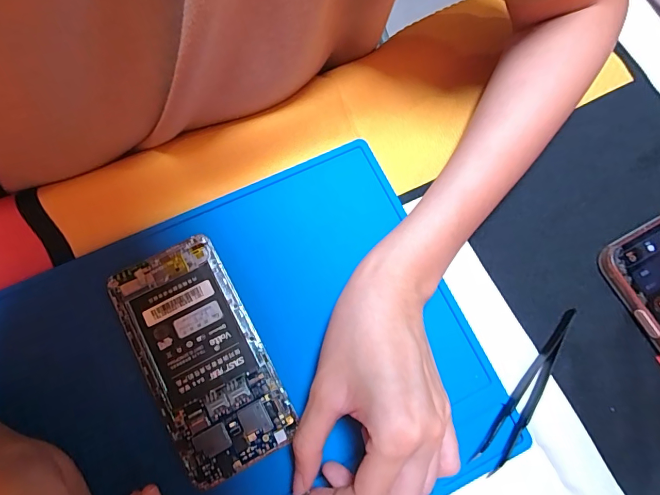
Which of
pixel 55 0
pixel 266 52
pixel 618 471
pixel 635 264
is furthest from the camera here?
pixel 635 264

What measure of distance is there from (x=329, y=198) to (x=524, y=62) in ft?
0.485

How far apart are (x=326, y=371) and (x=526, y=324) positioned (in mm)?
143

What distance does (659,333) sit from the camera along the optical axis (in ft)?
0.853

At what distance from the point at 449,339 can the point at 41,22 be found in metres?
0.272

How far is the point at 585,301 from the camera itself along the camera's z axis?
0.274 meters

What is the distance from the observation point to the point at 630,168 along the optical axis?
12.18 inches

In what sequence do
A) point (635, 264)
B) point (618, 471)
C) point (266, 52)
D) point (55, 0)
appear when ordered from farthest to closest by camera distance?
1. point (635, 264)
2. point (618, 471)
3. point (266, 52)
4. point (55, 0)

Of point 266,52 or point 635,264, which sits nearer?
point 266,52

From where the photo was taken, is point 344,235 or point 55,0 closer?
point 55,0

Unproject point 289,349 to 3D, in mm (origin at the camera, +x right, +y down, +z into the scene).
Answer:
(-26, 65, 246)

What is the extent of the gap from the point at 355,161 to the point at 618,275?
0.191m

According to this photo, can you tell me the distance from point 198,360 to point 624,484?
27.0cm

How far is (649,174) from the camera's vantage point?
30.9 centimetres

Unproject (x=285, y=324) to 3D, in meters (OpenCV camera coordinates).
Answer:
(-0.029, 0.050, 0.251)

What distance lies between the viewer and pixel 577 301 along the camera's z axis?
273mm

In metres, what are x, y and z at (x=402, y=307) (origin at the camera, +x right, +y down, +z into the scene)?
(0.039, 0.033, 0.214)

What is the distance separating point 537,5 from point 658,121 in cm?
15.2

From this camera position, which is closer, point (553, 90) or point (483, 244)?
point (553, 90)

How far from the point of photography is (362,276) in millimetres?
220

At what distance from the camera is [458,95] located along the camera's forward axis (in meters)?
0.306

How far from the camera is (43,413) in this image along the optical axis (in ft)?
0.721

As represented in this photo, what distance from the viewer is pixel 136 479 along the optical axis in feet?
0.707
